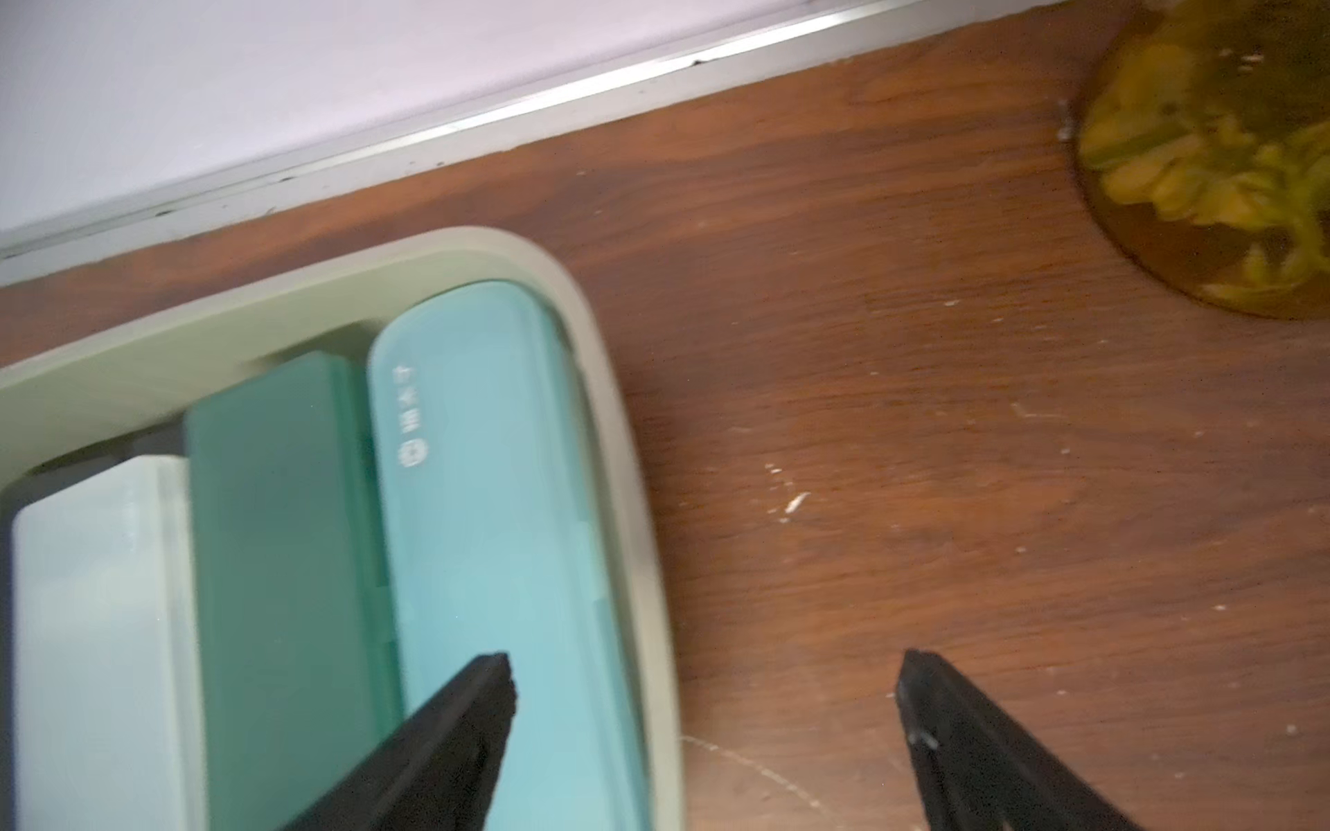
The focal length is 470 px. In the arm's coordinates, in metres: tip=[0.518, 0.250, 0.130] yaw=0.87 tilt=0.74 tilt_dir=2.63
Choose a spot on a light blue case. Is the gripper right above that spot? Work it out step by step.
Light blue case: at (482, 434)
Spot straight below the gripper: (724, 618)
Offset right in the picture ≈ -0.088 m
Offset up in the picture ≈ 0.063 m
Picture right, in the arm's axes = (cos(yaw), sin(yaw)) = (cos(0.87), sin(0.87)) = (0.645, 0.764)
Picture up, in the arm's axes = (-sin(yaw), cos(yaw)) = (-0.764, 0.645)
Move = offset right × picture right + offset up × picture up = -0.088 × (0.645, 0.764) + 0.063 × (-0.764, 0.645) = (-0.105, -0.027) m
Target = tip + move = (0.518, 0.250) + (-0.105, -0.027) = (0.413, 0.223) m
Length of the move = √((-0.105)² + (-0.027)²) = 0.108 m
Lined up (within 0.02 m)? 0.108 ≥ 0.02, so no
